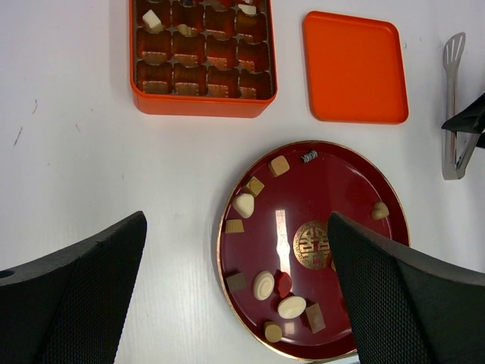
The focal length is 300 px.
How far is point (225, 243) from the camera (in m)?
0.40
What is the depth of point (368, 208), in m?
0.47
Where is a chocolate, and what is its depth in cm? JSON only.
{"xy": [244, 205], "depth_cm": 39.8}
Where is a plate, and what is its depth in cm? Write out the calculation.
Location: (341, 174)
Edges: (258, 340), (353, 151)
Apparent size = √((353 - 258)² + (340 - 151)²) = 212 px
Actual size ≈ 29.6 cm
Distance = focal length · actual size / apparent size = 300 · 29.6 / 212 = 41.9 cm
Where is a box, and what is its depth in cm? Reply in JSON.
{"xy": [201, 106], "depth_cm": 38.0}
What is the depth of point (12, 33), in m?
0.36
